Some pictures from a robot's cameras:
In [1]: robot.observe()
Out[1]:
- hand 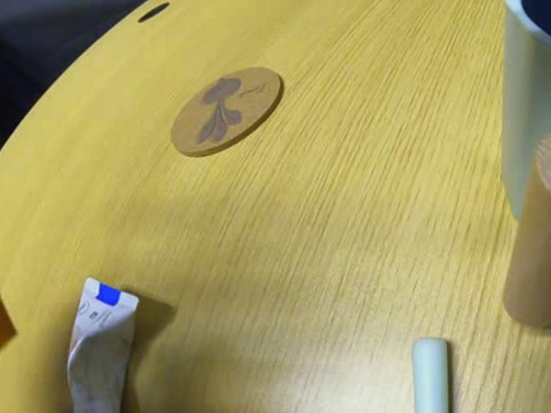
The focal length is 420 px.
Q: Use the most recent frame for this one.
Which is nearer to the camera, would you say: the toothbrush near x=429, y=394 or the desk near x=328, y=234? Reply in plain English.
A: The nearer one is the toothbrush.
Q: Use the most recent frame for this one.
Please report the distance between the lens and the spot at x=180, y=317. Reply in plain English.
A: The spot at x=180, y=317 sits about 20.1 cm away.
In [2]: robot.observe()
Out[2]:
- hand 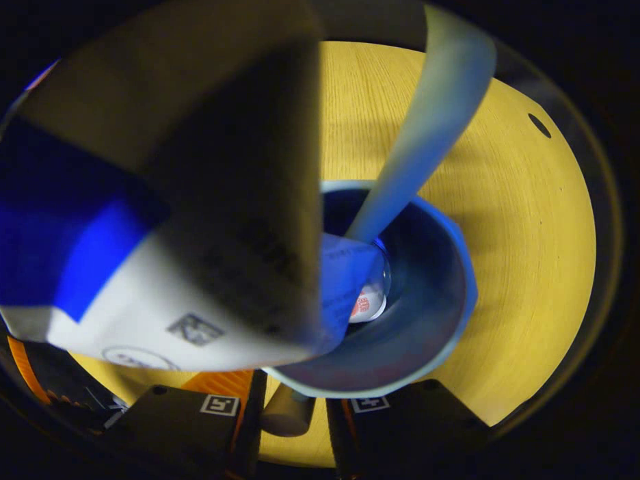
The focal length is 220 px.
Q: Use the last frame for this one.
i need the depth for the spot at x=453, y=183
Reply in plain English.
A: 15.4 cm, roughly.
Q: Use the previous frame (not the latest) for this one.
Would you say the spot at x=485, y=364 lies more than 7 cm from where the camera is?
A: Yep.
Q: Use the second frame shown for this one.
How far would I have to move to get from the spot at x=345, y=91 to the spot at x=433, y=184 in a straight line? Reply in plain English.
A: My estimate is 13.5 cm.
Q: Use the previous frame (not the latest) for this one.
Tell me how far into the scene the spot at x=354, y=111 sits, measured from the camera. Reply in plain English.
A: Somewhere near 22.2 cm.
